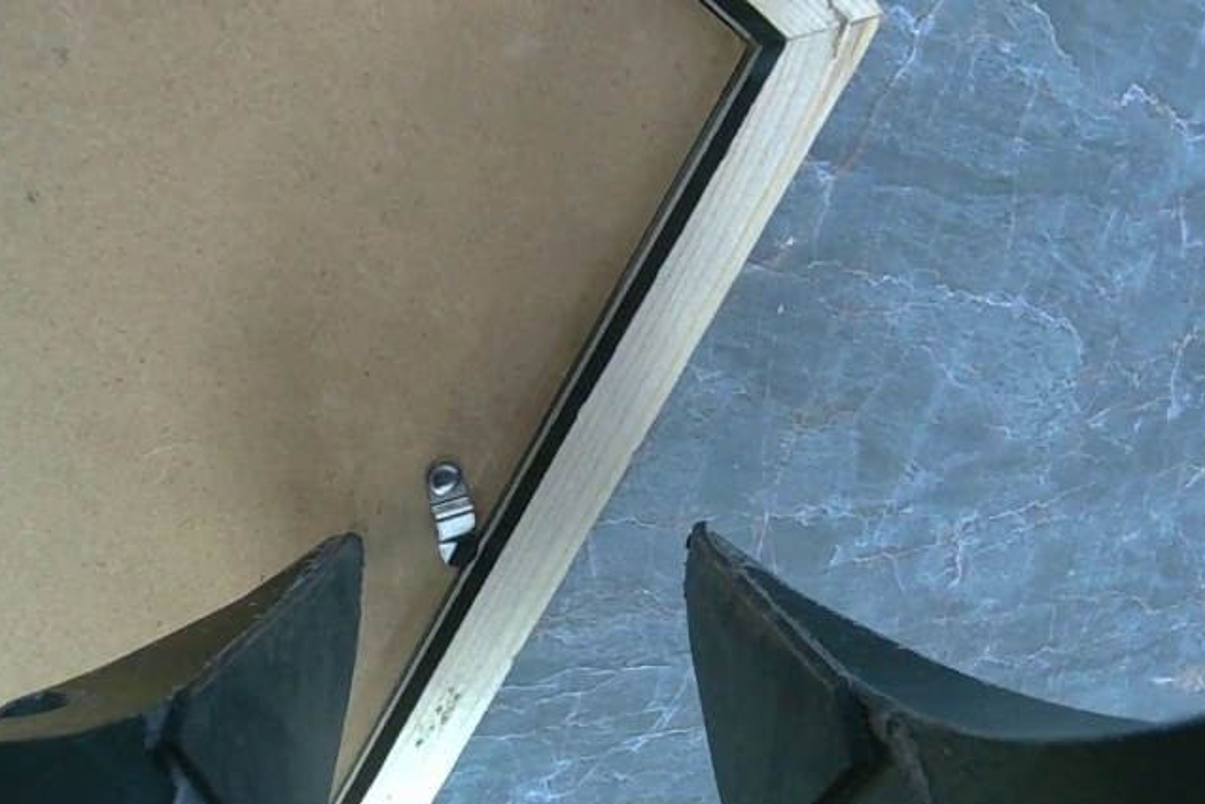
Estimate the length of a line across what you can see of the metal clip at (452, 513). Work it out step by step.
Actual size: about 2.1 cm
Endpoints: (442, 460), (463, 563)
Apparent size = sqrt((463 - 442)^2 + (563 - 460)^2) = 105 px
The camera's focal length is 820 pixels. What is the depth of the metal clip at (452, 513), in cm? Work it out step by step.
Distance from the camera = focal length * actual size / apparent size = 820 * 2.1 / 105 = 16.4 cm
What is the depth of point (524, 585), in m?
0.157
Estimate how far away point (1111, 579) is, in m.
0.263
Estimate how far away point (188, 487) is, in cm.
14.0
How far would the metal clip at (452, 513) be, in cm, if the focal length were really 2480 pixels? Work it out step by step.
Distance from the camera = focal length * actual size / apparent size = 2480 * 2.1 / 105 = 49.6 cm
